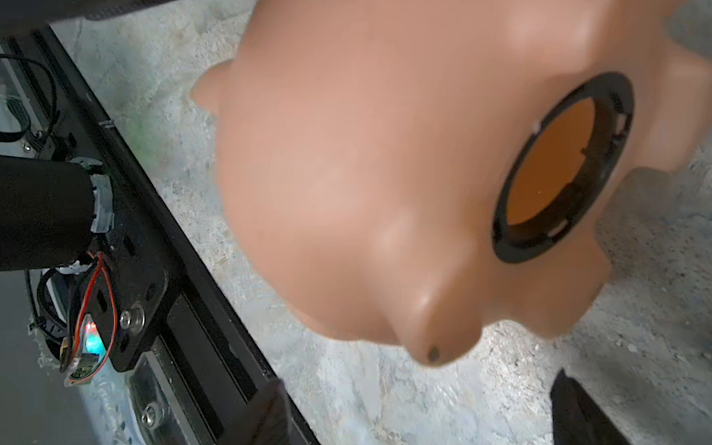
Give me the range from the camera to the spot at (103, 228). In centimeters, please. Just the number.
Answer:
30.1
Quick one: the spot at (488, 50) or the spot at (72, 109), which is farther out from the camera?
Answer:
spot at (72, 109)
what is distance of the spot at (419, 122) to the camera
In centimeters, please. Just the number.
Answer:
7.0
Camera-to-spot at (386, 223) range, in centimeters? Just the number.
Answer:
7.5
